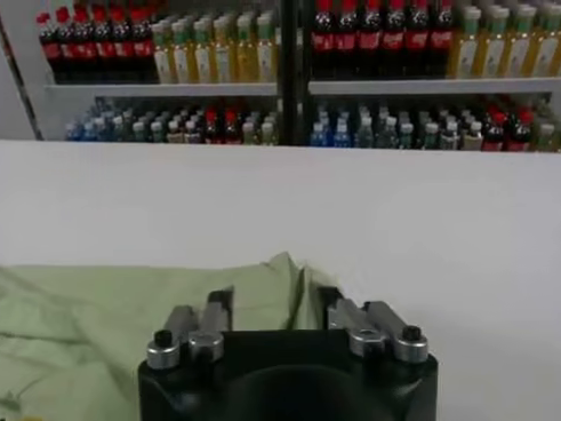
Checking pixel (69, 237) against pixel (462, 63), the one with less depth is pixel (69, 237).
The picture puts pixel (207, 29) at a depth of one hundred twenty-seven centimetres.
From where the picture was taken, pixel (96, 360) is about thirty-one centimetres away.
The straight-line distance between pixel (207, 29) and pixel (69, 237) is one hundred five centimetres.
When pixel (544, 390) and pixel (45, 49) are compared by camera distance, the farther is pixel (45, 49).
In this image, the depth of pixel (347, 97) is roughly one hundred fifty-two centimetres.
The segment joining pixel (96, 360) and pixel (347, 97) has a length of one hundred forty centimetres.
